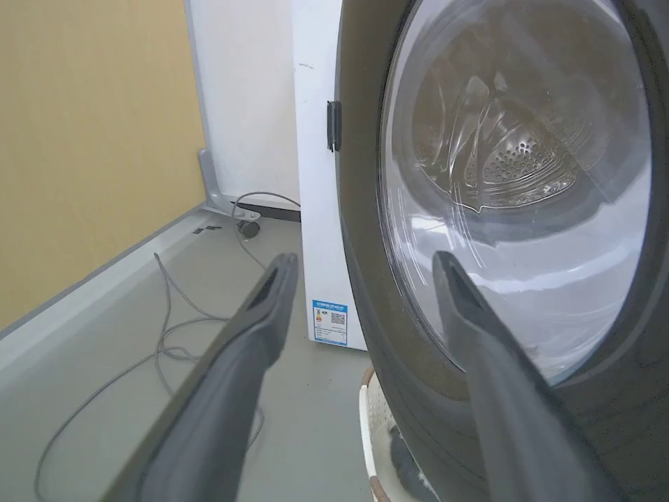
**Question:** How far off is point (121,450) from point (198,140), in centimetres?
**Answer:** Around 85.1 cm.

**Question:** Between point (203,292) and point (46,464), which is nearer the lens?
**Answer:** Point (46,464).

**Question:** Depth estimate for point (121,450), please. (in centimetres)
**Answer:** Around 58.3 cm.

